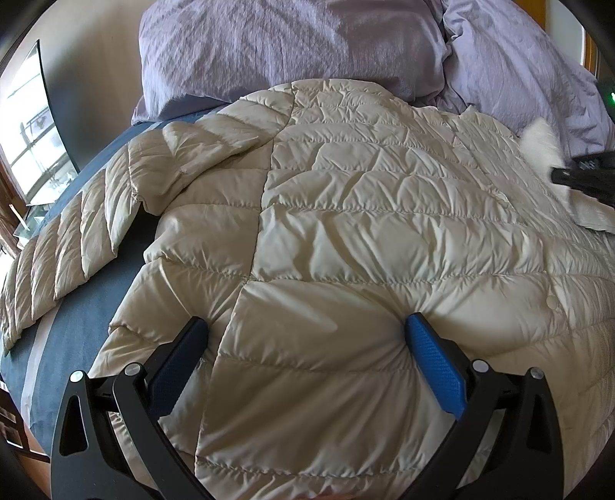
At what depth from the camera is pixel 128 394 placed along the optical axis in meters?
0.05

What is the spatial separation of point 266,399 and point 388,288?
7.1 centimetres

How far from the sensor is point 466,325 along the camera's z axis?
0.08 m

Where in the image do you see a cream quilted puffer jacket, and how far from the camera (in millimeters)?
(365, 192), 139 millimeters

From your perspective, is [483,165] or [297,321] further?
[483,165]

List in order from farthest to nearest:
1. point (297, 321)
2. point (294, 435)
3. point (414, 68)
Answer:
point (414, 68) → point (297, 321) → point (294, 435)

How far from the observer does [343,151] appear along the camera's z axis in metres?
0.17

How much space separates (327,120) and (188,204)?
0.525 feet

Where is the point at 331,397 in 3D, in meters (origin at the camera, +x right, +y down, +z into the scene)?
(0.009, 0.055, 0.077)

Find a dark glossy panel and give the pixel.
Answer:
[31,135]

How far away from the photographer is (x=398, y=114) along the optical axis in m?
0.22

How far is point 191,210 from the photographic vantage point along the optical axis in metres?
0.13

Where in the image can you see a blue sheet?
(58, 346)

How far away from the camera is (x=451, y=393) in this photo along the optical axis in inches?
2.26

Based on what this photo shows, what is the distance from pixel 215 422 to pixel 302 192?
0.13 metres

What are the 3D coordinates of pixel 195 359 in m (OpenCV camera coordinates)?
(-0.047, 0.046, 0.085)

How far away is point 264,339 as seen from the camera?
3.46 inches

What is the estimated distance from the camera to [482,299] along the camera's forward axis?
0.291 feet

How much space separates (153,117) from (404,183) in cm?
44.0

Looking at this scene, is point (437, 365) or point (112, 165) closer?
point (437, 365)
